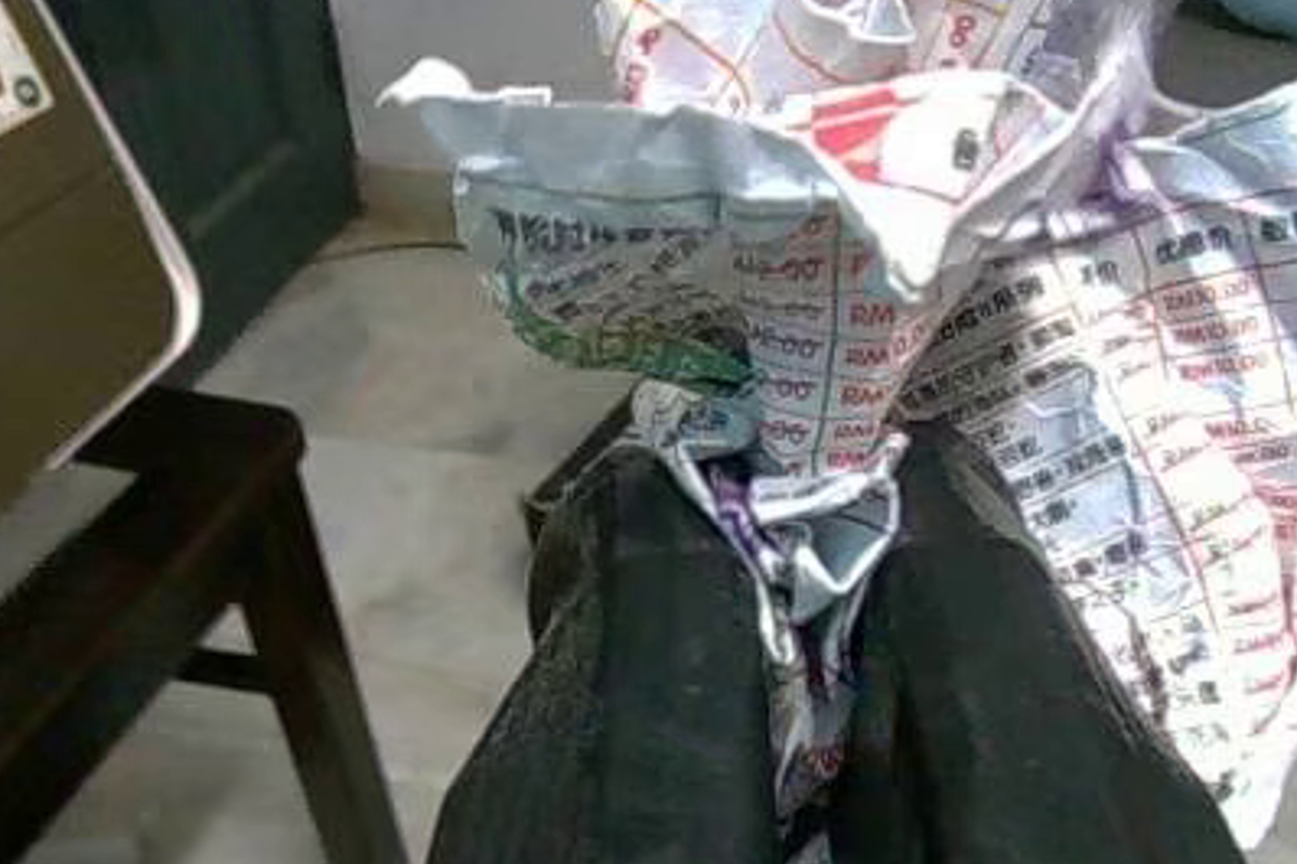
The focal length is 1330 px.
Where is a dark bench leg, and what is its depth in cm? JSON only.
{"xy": [307, 673], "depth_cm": 78.0}
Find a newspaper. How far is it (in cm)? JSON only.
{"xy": [871, 193], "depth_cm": 6.9}
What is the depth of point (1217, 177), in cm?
10.4
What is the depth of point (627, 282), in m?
0.075
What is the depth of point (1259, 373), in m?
0.107
